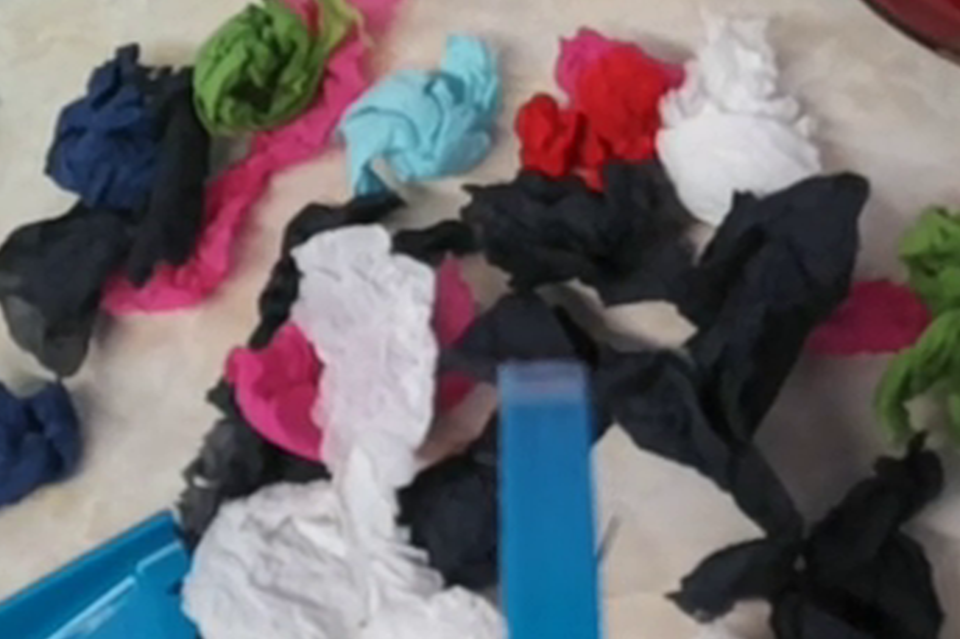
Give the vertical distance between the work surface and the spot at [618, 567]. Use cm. 0.0 centimetres
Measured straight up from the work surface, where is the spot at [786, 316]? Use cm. 3.6 centimetres
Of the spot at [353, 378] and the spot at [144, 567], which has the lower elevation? The spot at [144, 567]
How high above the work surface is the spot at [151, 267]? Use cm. 2.0 centimetres
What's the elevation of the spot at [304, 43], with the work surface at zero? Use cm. 2.1 centimetres
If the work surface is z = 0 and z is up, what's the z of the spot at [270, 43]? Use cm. 2.5 centimetres
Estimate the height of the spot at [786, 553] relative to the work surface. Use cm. 2.2 centimetres
